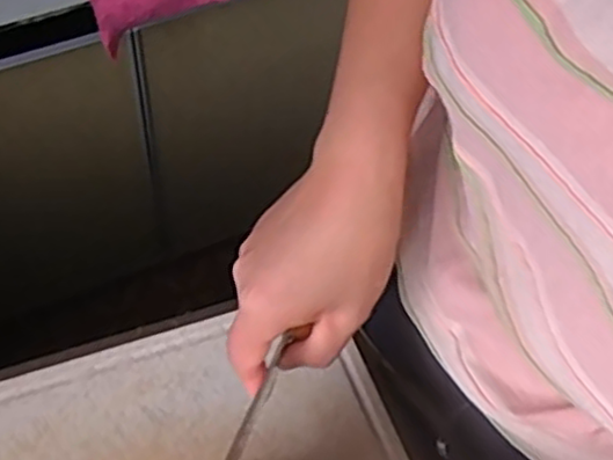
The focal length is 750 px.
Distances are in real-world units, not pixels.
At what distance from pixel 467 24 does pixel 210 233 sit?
1130mm

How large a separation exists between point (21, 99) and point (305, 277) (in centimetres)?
59.4

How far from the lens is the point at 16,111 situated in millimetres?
850

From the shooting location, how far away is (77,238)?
45.20 inches

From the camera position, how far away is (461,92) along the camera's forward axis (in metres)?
0.270

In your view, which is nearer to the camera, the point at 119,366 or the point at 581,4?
the point at 581,4

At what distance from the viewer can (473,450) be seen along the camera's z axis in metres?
0.527

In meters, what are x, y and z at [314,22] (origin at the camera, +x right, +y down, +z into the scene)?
(0.012, -0.323, 1.155)

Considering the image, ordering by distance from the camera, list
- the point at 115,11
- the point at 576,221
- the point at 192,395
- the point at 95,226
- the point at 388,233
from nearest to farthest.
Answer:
the point at 576,221
the point at 388,233
the point at 192,395
the point at 115,11
the point at 95,226

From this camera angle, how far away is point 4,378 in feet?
1.666

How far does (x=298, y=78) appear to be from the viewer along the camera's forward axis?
48.42 inches

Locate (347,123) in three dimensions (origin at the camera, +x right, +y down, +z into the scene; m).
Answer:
(0.020, -0.054, 0.382)

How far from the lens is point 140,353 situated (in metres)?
0.529

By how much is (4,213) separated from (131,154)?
0.203m

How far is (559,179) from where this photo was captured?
25.0 cm

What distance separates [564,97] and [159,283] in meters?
1.172

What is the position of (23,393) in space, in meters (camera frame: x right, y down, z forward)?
(-0.192, 0.111, 0.505)

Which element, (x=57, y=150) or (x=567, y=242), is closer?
(x=567, y=242)

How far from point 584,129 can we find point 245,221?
46.47 inches

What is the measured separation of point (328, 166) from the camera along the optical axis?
0.383 metres

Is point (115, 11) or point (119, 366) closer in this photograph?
point (119, 366)

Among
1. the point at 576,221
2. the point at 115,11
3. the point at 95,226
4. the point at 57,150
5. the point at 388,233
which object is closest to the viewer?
the point at 576,221

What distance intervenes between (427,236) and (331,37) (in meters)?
0.838
